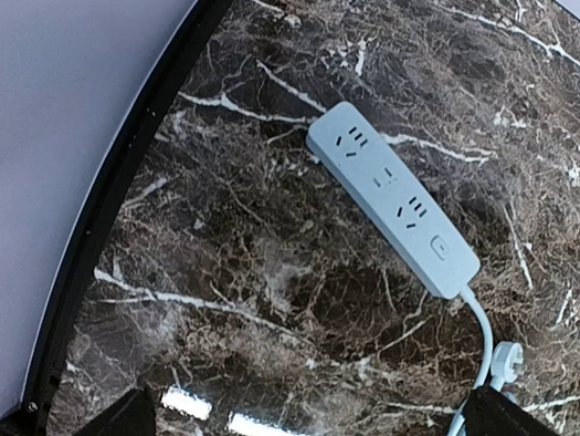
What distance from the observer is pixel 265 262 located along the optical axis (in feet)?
0.950

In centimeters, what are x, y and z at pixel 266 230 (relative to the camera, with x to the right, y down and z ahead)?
(-1.8, 1.0, 29.2)

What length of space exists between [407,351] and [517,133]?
0.783 ft

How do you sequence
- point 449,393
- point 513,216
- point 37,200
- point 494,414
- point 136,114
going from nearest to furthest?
point 494,414, point 37,200, point 449,393, point 513,216, point 136,114

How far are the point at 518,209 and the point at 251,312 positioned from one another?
0.262 metres

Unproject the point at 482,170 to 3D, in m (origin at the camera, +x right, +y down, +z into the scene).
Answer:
(0.177, -0.043, 0.318)

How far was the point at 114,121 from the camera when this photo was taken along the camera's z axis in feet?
1.043

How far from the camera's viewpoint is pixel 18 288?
25.6cm

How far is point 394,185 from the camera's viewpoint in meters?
0.278

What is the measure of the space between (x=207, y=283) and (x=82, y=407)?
158mm

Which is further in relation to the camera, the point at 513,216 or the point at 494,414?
the point at 513,216

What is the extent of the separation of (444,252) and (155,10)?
0.321 metres

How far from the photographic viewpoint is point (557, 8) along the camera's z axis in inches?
14.31

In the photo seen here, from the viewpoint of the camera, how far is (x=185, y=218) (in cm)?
28.7

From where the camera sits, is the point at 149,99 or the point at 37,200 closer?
the point at 37,200

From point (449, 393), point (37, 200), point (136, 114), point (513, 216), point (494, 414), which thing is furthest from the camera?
point (136, 114)

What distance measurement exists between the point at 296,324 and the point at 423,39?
0.953ft

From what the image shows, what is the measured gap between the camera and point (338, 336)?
288 millimetres

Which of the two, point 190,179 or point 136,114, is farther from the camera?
point 136,114

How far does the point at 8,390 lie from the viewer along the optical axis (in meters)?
0.267

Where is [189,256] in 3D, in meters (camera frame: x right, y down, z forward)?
(-0.077, 0.029, 0.284)

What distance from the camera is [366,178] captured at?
0.907 feet

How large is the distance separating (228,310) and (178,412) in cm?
9.5
